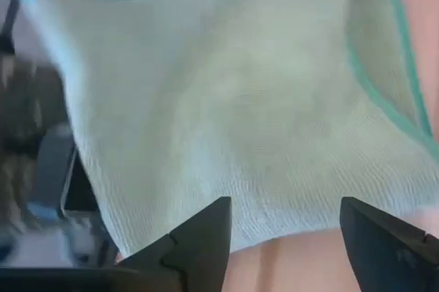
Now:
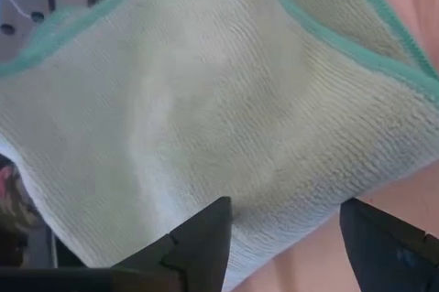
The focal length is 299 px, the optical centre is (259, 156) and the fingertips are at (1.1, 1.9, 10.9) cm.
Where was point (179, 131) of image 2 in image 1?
[234, 116]
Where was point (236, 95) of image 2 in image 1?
[291, 107]
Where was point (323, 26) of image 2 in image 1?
[371, 82]
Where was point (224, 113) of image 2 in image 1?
[279, 118]
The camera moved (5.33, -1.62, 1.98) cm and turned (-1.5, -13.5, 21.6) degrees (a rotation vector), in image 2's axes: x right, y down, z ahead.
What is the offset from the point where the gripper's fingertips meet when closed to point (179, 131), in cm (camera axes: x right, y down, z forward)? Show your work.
Same point in image 1: (234, 116)
Lens distortion: small
Without the rotation = (234, 116) rotated by (1.5, 13.5, -21.6) degrees = (289, 107)
Shift in x = 289 - 179 = 110 px
Pixels from centre = 289 - 259 = 30 px
Depth = (focal length * move right - pixels from centre * move ahead) / shift = (299 * 5.33 - 30 * 1.98) / 110 = (1593.67 - 59.4) / 110 = 1534.27 / 110 = 13.9 cm
Right of the camera = (x - centre x) * depth / focal length = (179 - 259) * 13.9 / 299 = -3.7 cm
Down from the camera = (y - centre y) * depth / focal length = (131 - 156) * 13.9 / 299 = -1.2 cm
From the fingertips = (right, down, depth) - fingertips = (-3.7, -1.2, 13.9) - (1.1, 1.9, 10.9) = (-4.8, -3.1, 3.0) cm
Is that point where the fingertips would close? no
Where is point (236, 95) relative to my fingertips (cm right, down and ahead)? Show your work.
Same point in image 1: (291, 107)
Lens distortion: small
Without the rotation = (291, 107) rotated by (1.5, 13.5, -21.6) degrees = (341, 74)
Shift in x = 341 - 236 = 105 px
Pixels from centre = 341 - 259 = 82 px
Depth = (focal length * move right - pixels from centre * move ahead) / shift = (299 * 5.33 - 82 * 1.98) / 105 = (1593.67 - 162.36) / 105 = 1431.31 / 105 = 13.6 cm
Right of the camera = (x - centre x) * depth / focal length = (236 - 259) * 13.6 / 299 = -1.0 cm
Down from the camera = (y - centre y) * depth / focal length = (95 - 156) * 13.6 / 299 = -2.8 cm
From the fingertips = (right, down, depth) - fingertips = (-1.0, -2.8, 13.6) - (1.1, 1.9, 10.9) = (-2.1, -4.7, 2.7) cm
Is that point where the fingertips would close? no
